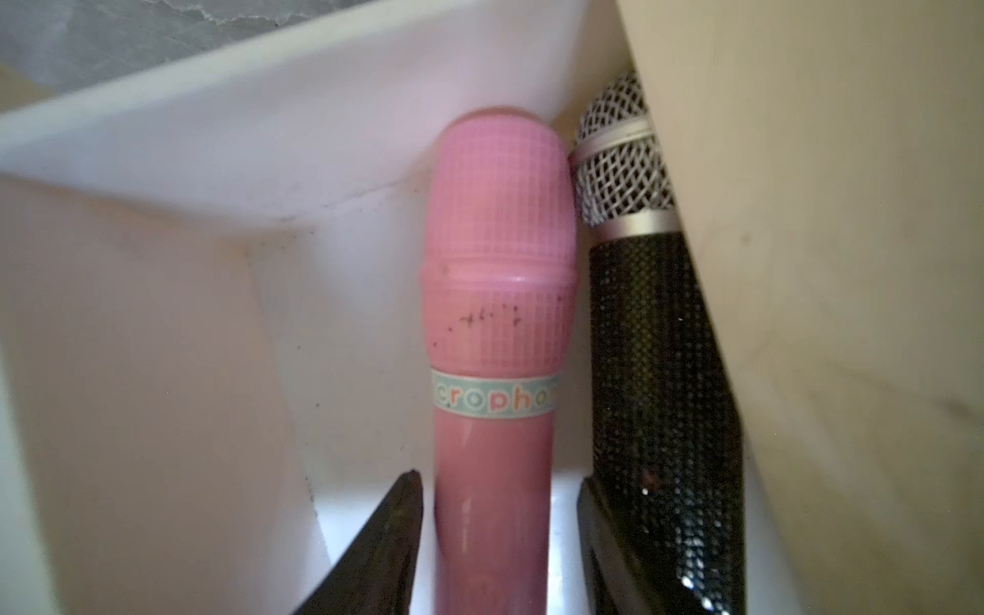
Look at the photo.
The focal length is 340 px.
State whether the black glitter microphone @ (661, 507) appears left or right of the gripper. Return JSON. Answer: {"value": "right"}
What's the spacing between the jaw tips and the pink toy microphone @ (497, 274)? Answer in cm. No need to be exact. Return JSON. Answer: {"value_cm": 6}
